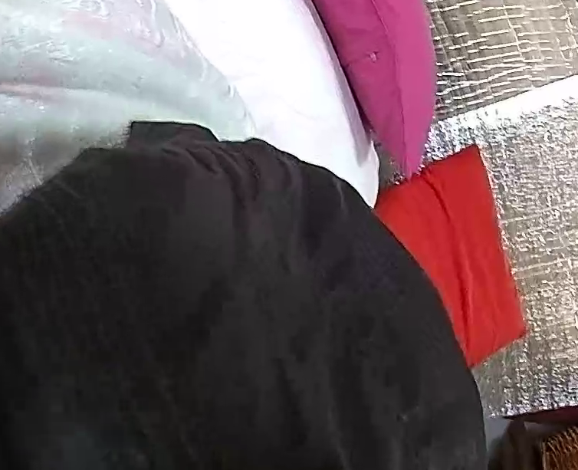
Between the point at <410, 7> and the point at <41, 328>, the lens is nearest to the point at <41, 328>.
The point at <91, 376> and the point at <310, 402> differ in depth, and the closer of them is the point at <91, 376>.
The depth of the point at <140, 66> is 0.22 m.
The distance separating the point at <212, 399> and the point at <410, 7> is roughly 0.50 m.
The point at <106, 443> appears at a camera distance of 0.09 m.
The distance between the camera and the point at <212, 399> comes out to 0.10 m.
